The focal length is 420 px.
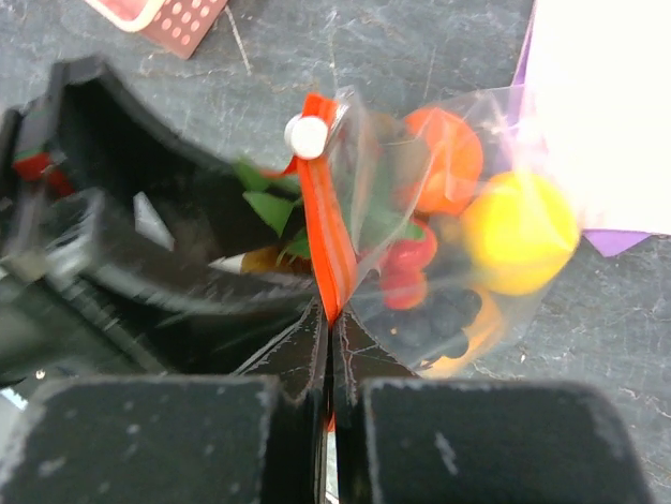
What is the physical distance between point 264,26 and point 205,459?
16.07 inches

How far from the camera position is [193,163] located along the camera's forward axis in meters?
0.165

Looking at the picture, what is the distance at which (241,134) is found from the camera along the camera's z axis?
381mm

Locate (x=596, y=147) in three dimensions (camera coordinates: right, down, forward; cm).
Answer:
(20.4, -8.2, 32.3)

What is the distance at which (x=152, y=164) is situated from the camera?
16.0 centimetres

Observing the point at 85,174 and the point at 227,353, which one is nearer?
the point at 85,174

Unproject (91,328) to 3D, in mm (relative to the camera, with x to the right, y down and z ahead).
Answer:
(-68, 21, 116)

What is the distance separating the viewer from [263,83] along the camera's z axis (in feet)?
1.230

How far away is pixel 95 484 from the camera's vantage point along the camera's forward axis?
29mm

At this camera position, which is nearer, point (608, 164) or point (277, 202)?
point (277, 202)

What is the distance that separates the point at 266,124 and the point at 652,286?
1.140 ft

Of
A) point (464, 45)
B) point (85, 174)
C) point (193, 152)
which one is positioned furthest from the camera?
point (464, 45)

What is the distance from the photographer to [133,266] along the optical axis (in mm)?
98

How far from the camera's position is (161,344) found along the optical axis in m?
0.127

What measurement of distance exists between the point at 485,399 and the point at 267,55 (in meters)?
0.395

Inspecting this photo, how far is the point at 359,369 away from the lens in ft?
0.271

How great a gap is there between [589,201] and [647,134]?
0.064 metres

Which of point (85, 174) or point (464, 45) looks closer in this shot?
point (85, 174)

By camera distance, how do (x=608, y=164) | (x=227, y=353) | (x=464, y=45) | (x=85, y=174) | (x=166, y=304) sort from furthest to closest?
(x=464, y=45) → (x=608, y=164) → (x=227, y=353) → (x=85, y=174) → (x=166, y=304)

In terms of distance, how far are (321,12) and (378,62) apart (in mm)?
69

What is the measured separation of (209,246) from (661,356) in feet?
1.171

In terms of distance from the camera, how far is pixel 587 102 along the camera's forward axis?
1.055 feet

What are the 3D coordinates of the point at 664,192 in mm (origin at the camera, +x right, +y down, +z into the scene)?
(249, -45, 313)
